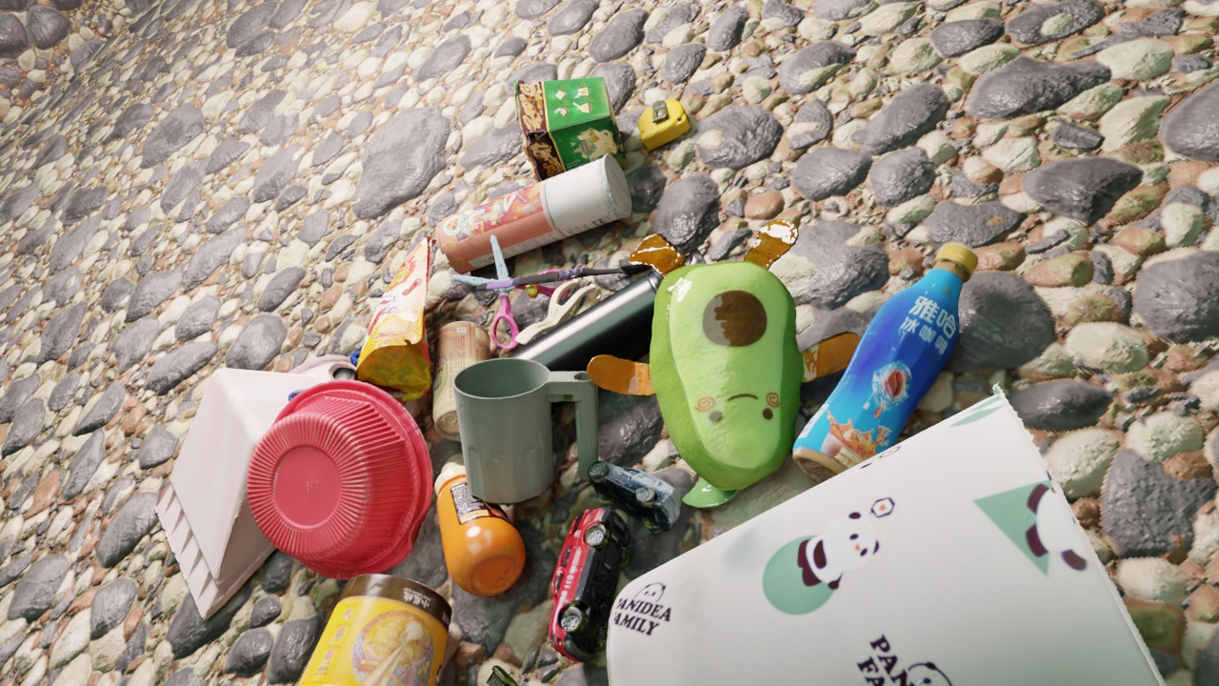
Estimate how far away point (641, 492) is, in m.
0.71
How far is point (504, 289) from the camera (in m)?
0.93
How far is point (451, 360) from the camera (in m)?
0.86
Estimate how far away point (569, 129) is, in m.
0.95
